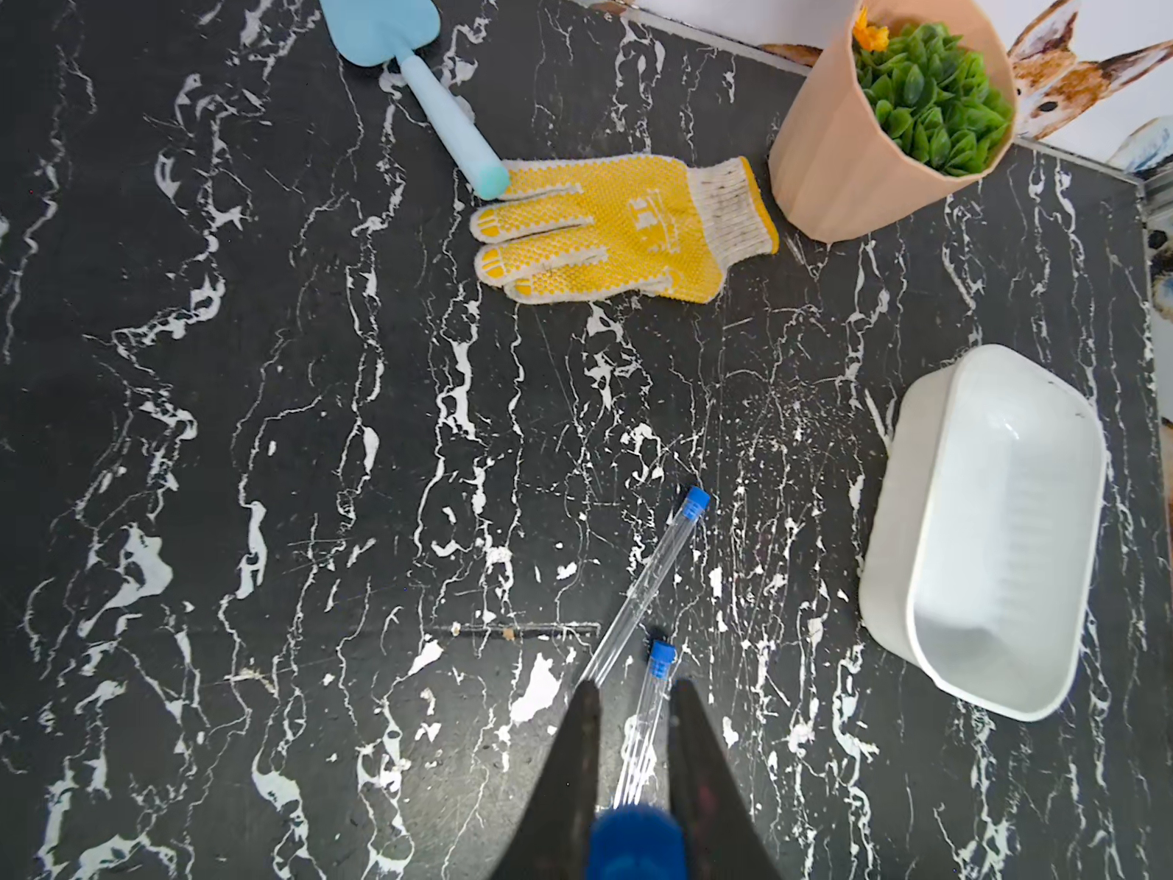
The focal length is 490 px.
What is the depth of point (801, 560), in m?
0.390
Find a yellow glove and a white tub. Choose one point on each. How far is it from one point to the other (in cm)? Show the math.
Yellow glove: at (617, 226), depth ≈ 36.3 cm
White tub: at (889, 523), depth ≈ 38.3 cm
Offset across the image ≈ 29.6 cm
Depth offset = 38.3 − 36.3 = 2.0 cm
Straight-line distance = √(offset across the image² + depth offset²) = √(29.6² + 2.0²) = 29.7 cm
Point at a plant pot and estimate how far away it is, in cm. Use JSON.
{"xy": [839, 165], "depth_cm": 33.3}
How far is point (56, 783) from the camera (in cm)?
25.7
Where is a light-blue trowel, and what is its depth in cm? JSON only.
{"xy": [435, 96], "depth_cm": 32.9}
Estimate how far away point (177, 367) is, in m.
0.291
